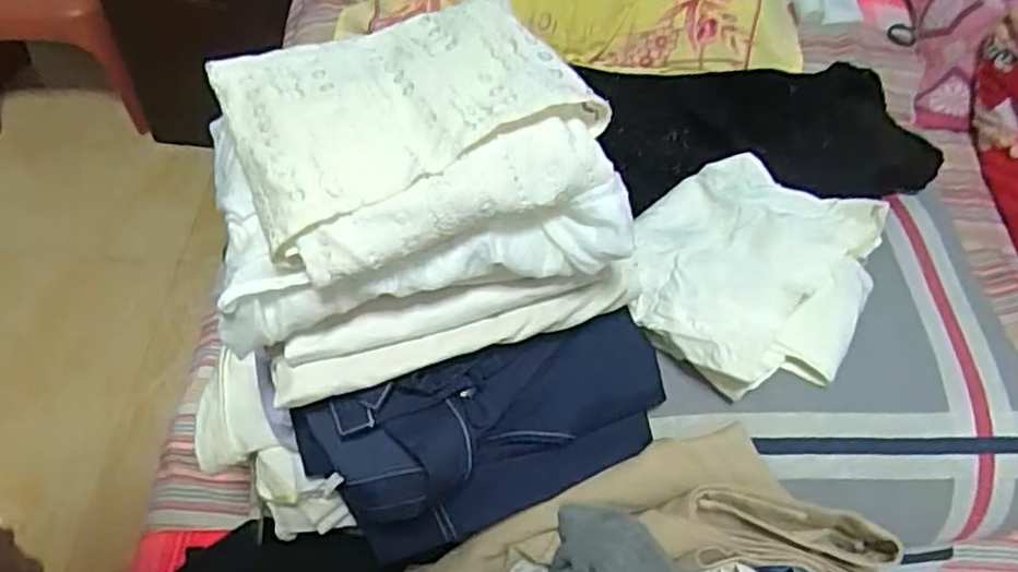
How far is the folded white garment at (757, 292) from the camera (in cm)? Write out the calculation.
Edge pixels: (633, 225), (885, 225)
Real span ≈ 19.8 cm
Span in pixels = 885 - 633 = 252 px
Focal length ≈ 750 px
Depth = focal length × real span / span in pixels = 750 × 19.8 / 252 = 58.9 cm
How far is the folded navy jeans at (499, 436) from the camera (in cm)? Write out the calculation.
Edge pixels: (306, 474), (657, 363)
Real span ≈ 25.5 cm
Span in pixels = √((657 - 306)² + (474 - 363)²) = 368 px
Depth = focal length × real span / span in pixels = 750 × 25.5 / 368 = 52.0 cm
